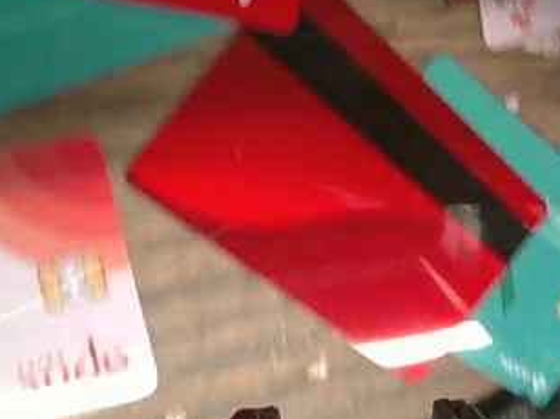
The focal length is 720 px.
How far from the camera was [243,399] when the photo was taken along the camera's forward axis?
15.8cm

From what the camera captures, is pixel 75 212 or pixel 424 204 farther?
pixel 424 204

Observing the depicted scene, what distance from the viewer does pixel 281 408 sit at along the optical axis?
16.2 cm

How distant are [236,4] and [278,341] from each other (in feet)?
0.23

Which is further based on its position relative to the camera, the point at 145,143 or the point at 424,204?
the point at 424,204

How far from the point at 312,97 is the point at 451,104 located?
0.106 feet

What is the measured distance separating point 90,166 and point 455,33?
79 mm

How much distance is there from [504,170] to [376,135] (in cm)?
3.5

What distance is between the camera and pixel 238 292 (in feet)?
0.49

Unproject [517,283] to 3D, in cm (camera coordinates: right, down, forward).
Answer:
(5.8, 1.8, 17.1)

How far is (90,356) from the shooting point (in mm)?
143

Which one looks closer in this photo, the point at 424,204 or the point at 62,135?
the point at 62,135

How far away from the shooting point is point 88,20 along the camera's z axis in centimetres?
12.6

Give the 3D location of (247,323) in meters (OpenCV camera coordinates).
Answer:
(-0.007, 0.024, 0.153)

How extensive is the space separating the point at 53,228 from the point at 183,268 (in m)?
0.03

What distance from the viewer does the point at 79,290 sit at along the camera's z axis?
13.9cm

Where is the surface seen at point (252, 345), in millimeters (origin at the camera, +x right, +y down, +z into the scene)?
(-6, 29, 155)

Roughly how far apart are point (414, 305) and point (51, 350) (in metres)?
0.08

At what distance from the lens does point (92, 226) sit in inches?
5.37

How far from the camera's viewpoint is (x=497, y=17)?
151 mm

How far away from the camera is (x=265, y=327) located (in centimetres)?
15.4
